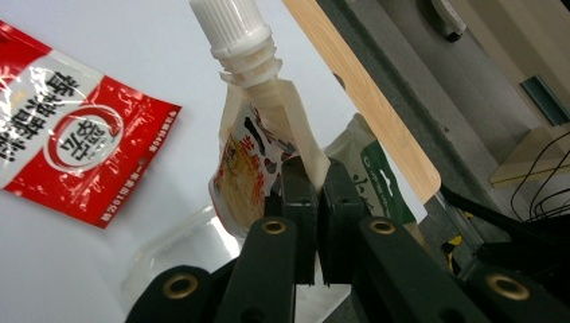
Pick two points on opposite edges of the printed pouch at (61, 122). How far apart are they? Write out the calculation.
Physical span ≈ 15.9 cm
Edge pixels: (26, 198), (88, 67)
Span in pixels = √((88 − 26)² + (198 − 67)²) = 145 px
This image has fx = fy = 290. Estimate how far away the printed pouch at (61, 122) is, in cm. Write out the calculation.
Depth = focal length × physical span / span in pixels = 290 × 15.9 / 145 = 31.8 cm
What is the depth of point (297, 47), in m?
0.462
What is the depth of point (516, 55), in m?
1.118
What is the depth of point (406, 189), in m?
0.451
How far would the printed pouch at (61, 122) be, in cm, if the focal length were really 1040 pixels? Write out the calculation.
Depth = focal length × physical span / span in pixels = 1040 × 15.9 / 145 = 114.0 cm
